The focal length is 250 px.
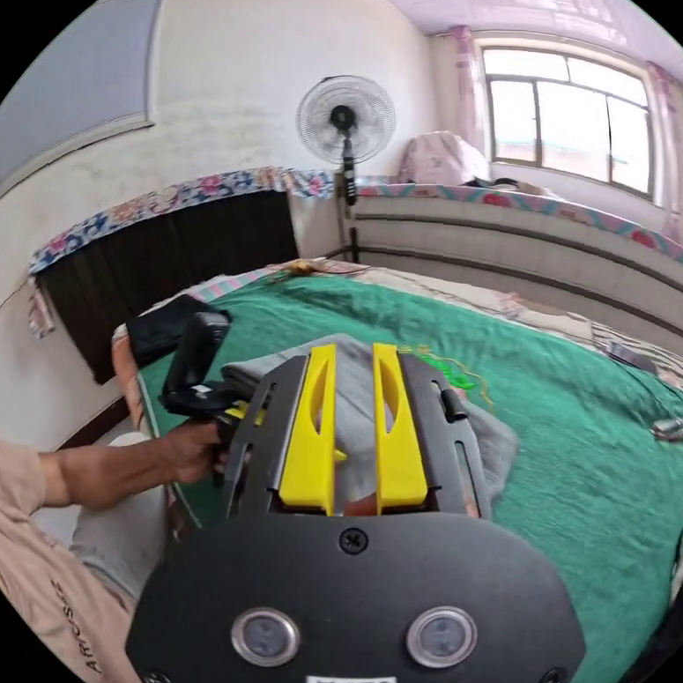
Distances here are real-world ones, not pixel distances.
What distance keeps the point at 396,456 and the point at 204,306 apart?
3.325 ft

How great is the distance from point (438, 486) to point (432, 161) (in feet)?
9.468

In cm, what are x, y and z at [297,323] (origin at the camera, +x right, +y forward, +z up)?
(-14.2, 79.0, 5.7)

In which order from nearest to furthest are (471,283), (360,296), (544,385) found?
1. (544,385)
2. (360,296)
3. (471,283)

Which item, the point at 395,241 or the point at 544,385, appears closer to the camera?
the point at 544,385

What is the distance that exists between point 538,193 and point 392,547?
1805 mm

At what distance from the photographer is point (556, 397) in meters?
0.385

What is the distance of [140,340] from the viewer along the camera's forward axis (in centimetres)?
74.3

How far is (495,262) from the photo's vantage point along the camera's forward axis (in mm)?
1310

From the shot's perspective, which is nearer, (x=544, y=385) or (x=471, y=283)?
(x=544, y=385)

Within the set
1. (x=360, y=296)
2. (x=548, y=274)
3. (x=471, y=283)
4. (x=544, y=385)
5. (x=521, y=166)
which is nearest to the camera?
(x=544, y=385)

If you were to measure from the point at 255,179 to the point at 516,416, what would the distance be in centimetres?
158.7

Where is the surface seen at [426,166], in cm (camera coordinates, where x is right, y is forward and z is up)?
(83.4, 208.7, 181.0)

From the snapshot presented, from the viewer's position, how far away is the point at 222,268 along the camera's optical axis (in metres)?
1.282

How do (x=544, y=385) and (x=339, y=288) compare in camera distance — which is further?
(x=339, y=288)

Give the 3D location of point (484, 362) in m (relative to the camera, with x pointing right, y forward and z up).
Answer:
(0.330, 0.514, -0.047)

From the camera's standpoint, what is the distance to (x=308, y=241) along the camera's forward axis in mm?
1728

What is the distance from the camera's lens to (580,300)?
39.33 inches

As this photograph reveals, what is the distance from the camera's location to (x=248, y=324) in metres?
0.835

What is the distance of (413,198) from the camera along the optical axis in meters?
1.463

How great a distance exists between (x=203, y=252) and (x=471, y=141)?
344.5 cm

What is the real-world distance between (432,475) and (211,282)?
4.536ft

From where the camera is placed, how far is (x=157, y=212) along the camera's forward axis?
0.923 m
